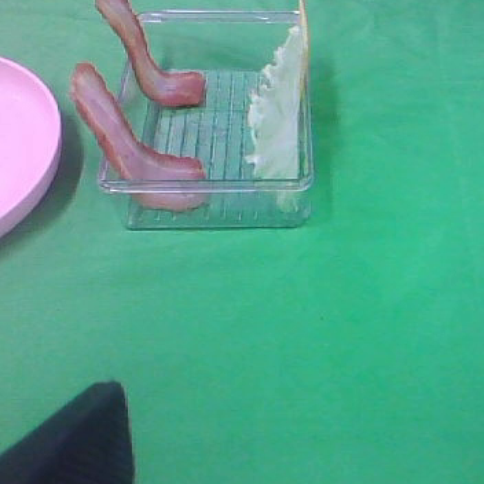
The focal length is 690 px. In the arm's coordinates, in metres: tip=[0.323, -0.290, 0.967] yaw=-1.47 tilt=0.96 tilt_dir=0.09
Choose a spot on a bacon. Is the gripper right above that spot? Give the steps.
Bacon: pixel (117, 138)
Going straight down, the gripper lands: below the picture
Error right in the picture ~ -0.123 m
Error up in the picture ~ 0.261 m
Picture right, in the arm's axes = (cos(yaw), sin(yaw)) = (cos(-1.47), sin(-1.47)) = (0.101, -0.995)
Picture up, in the arm's axes = (-sin(yaw), cos(yaw)) = (0.995, 0.101)
Move = error right * picture right + error up * picture up = -0.123 * (0.101, -0.995) + 0.261 * (0.995, 0.101) = (0.247, 0.149) m
Target = tip + move = (0.323, -0.290) + (0.247, 0.149) = (0.570, -0.141) m
Distance to move = sqrt(0.247**2 + 0.149**2) = 0.288 m
Lined up (within 0.02 m)? 0.288 >= 0.02, so no
